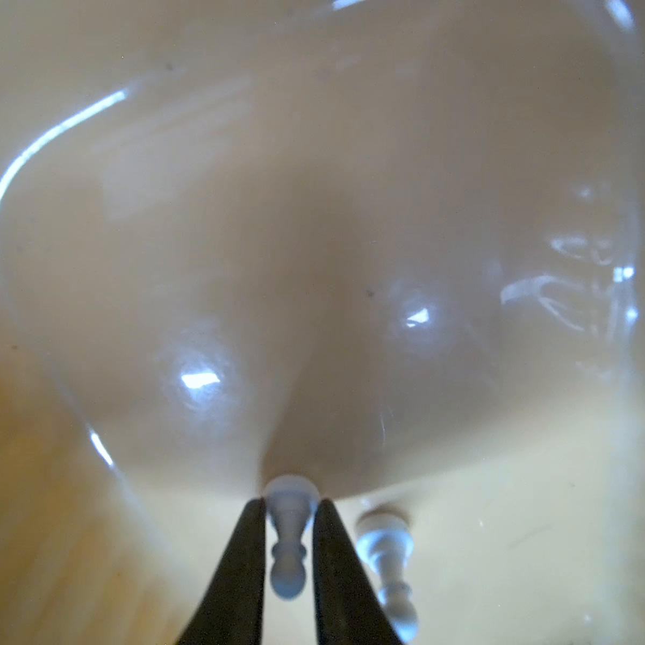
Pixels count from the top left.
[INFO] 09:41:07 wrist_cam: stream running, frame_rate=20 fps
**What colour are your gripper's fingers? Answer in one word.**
Black

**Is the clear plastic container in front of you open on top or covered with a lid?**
It is open on top, with no lid covering it.

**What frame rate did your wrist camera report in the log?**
The wrist camera reported a frame rate of 20 fps.

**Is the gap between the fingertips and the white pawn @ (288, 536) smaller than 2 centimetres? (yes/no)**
Yes.

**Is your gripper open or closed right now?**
My gripper is closed around a small piece, with its fingers held slightly apart by it.

